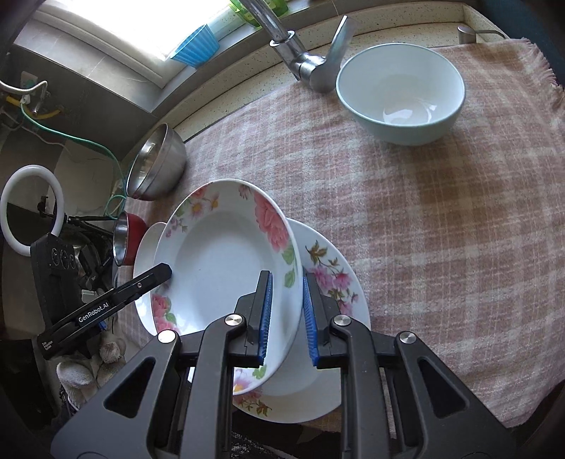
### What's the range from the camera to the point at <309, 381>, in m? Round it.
0.14 metres

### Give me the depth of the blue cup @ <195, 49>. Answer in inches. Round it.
12 inches

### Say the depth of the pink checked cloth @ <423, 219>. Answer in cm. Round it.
15 centimetres

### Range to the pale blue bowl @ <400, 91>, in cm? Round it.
16 centimetres

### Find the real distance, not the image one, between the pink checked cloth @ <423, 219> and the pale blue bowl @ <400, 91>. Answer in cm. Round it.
13 centimetres

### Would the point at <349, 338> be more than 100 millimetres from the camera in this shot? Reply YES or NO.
NO

